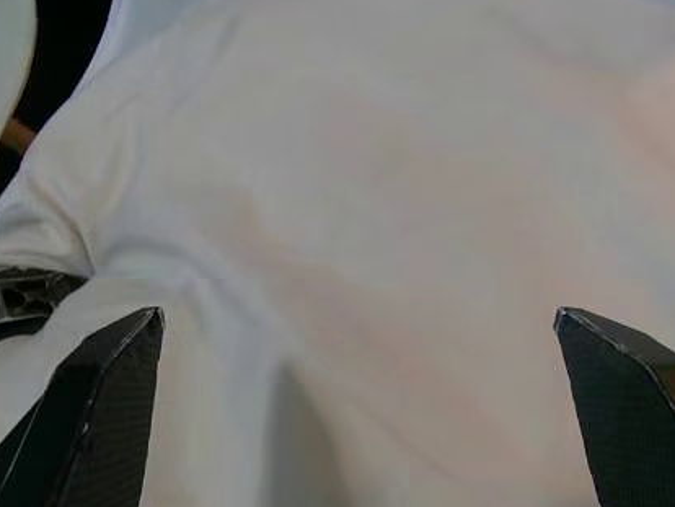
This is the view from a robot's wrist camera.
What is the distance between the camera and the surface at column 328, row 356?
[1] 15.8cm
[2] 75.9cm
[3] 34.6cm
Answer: [1] 15.8cm
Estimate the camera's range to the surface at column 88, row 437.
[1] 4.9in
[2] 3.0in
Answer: [2] 3.0in
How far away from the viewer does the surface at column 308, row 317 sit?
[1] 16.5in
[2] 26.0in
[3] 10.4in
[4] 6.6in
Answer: [4] 6.6in
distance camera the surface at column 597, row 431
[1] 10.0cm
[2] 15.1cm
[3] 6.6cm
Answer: [1] 10.0cm
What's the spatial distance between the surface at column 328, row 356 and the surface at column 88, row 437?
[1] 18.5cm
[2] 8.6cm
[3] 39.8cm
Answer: [2] 8.6cm
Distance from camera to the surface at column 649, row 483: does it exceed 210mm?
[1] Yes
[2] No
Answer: [2] No
